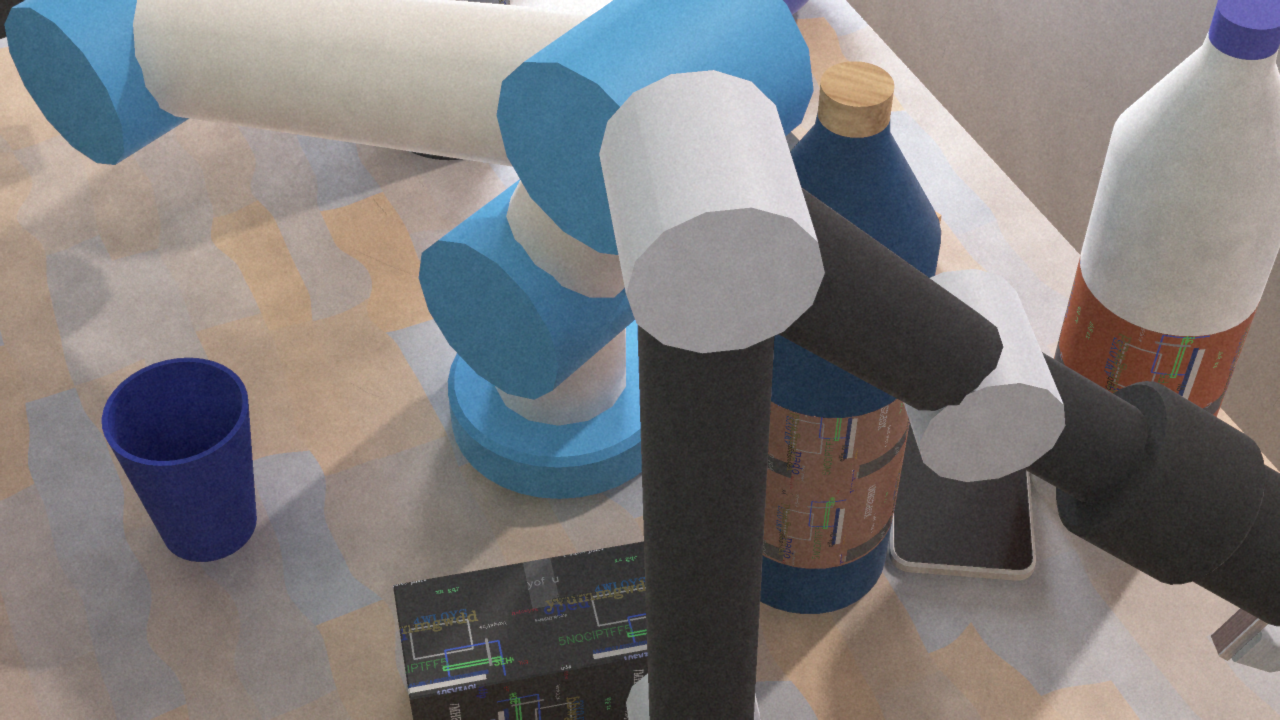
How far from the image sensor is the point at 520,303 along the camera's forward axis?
2.749 feet

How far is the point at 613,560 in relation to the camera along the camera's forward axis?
818mm

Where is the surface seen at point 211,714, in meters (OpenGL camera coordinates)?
(-0.213, -0.176, -0.849)

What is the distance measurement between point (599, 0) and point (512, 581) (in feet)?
1.93

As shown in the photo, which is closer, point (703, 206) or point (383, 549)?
point (703, 206)

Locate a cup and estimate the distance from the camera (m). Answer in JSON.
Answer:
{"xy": [183, 425], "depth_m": 0.912}

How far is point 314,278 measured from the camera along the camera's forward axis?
1.06 m

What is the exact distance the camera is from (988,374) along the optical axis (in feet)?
2.04

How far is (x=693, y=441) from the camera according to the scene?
0.54 metres

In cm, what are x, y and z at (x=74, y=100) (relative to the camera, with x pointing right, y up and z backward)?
(-30.8, 14.1, -92.9)

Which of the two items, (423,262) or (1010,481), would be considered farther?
(1010,481)

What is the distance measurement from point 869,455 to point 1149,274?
0.15m

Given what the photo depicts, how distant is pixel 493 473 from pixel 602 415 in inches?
2.68

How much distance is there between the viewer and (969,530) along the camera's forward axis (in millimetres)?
918

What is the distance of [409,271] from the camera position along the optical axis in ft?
3.50

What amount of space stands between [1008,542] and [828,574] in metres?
0.11

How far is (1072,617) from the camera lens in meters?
0.89

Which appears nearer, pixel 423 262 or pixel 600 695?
pixel 600 695
